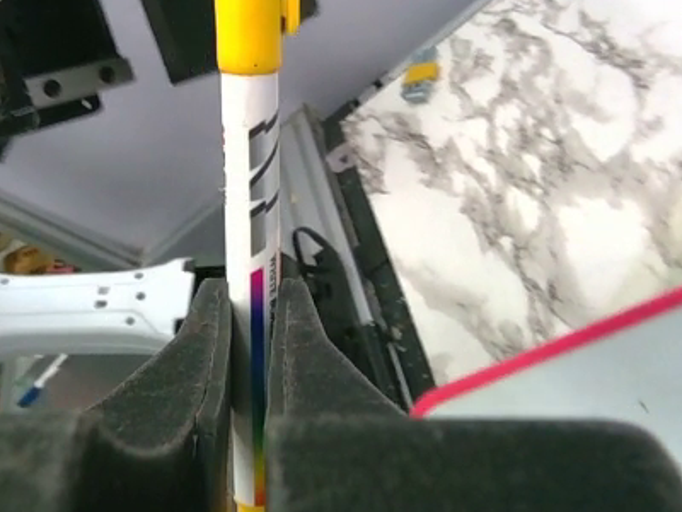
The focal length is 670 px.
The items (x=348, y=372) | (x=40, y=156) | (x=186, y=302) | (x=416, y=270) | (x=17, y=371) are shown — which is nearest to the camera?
(x=348, y=372)

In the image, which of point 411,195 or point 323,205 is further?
point 323,205

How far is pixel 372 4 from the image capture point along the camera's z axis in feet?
2.09

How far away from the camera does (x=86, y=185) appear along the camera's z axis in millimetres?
727

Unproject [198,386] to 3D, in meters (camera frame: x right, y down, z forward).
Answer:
(-0.019, 0.017, 0.090)

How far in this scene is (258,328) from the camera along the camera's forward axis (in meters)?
0.12

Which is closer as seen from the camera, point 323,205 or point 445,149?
point 445,149

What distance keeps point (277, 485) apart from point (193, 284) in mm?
414

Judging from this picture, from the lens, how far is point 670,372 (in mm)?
240

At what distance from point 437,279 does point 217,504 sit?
46.0cm

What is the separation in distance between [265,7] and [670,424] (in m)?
0.21

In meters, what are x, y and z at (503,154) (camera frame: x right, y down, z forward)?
(0.126, -0.079, 0.525)

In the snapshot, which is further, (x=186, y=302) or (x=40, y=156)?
(x=40, y=156)

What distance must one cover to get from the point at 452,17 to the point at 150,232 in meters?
0.43

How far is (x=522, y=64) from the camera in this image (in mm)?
548

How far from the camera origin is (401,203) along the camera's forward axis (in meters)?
0.57

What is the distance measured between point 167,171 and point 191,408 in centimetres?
69.4

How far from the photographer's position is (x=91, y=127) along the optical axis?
0.67 m

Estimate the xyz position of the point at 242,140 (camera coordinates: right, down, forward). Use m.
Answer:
(-0.017, -0.020, 0.113)

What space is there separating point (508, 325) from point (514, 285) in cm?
2.8

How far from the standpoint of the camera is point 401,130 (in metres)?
0.61

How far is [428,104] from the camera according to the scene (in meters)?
0.60

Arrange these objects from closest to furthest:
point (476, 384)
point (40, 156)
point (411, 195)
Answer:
point (476, 384), point (411, 195), point (40, 156)
